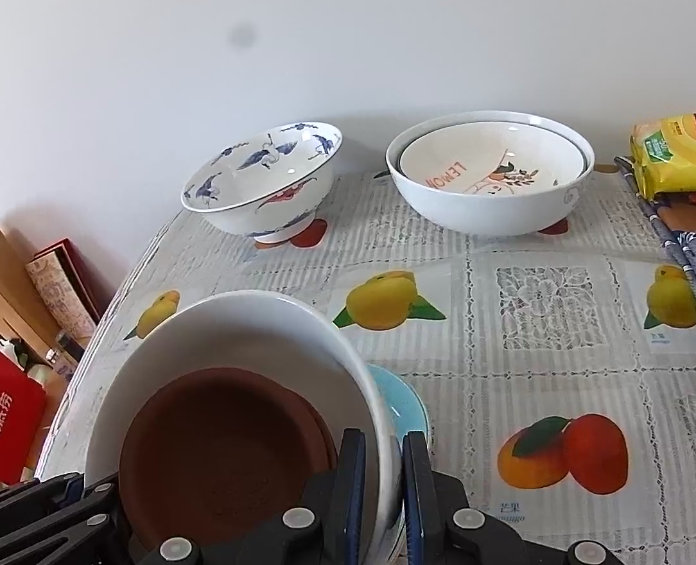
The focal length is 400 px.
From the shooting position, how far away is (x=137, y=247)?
64.6 centimetres

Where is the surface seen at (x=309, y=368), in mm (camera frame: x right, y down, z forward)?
(-13, 29, 132)

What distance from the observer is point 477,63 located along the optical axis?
0.388 metres

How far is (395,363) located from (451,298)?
2.71 inches

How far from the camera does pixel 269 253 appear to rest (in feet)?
1.347

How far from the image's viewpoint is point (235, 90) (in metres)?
0.453

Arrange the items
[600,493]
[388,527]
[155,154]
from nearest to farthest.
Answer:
1. [388,527]
2. [600,493]
3. [155,154]

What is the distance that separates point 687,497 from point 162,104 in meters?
0.680

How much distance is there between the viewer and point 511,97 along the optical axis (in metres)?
0.404

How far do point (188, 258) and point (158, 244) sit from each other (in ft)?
0.309

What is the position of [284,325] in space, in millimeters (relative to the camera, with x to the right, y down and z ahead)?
(-22, 14, 134)

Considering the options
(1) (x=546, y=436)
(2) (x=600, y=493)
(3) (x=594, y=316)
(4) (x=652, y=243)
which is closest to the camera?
(2) (x=600, y=493)

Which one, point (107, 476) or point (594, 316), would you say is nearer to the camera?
point (107, 476)

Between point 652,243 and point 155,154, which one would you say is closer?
point 652,243

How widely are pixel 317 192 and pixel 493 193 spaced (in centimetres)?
17.2

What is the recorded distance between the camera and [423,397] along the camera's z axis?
247mm

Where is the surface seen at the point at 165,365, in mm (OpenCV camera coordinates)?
(-73, 30, 143)

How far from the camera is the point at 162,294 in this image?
416mm

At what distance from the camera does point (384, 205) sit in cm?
42.6

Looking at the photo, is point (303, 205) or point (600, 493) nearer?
point (600, 493)

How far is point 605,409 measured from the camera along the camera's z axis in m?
0.202

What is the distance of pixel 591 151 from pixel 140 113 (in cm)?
56.2
